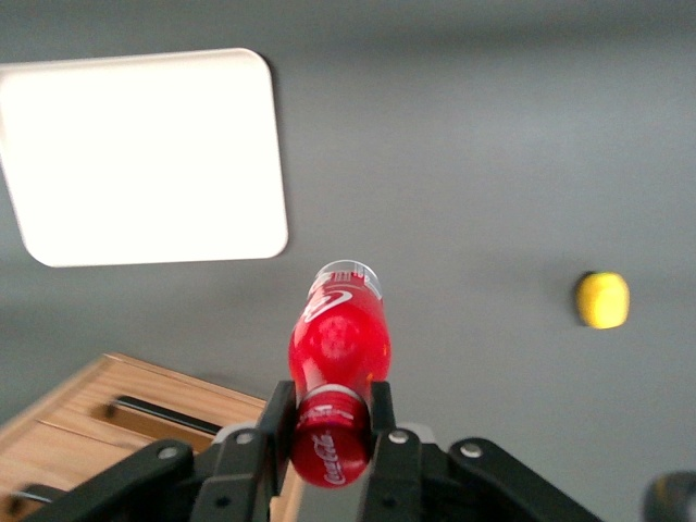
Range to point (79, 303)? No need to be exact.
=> around 0.62m
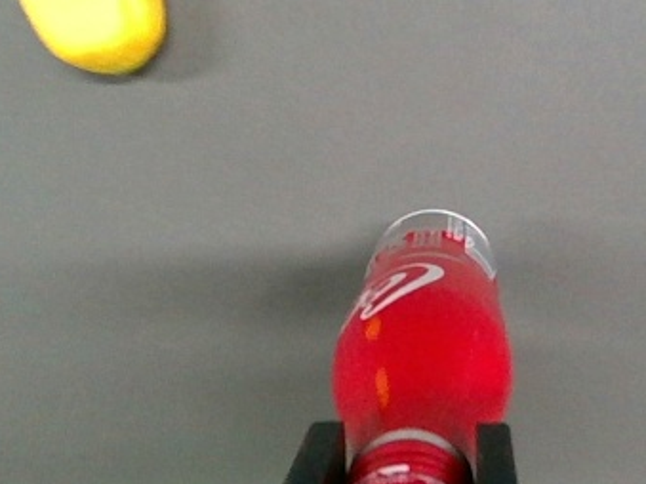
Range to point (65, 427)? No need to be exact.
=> around 0.43m
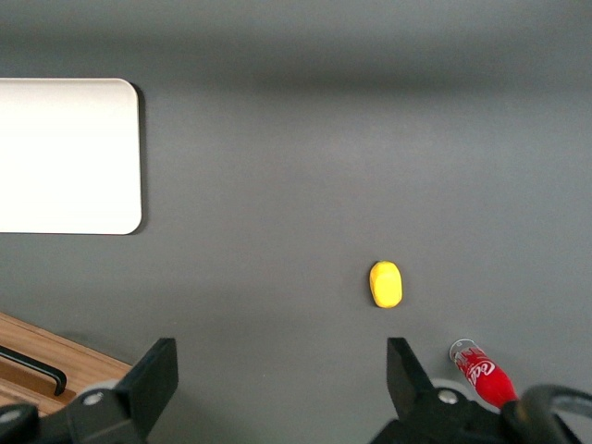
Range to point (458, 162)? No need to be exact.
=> around 0.60m
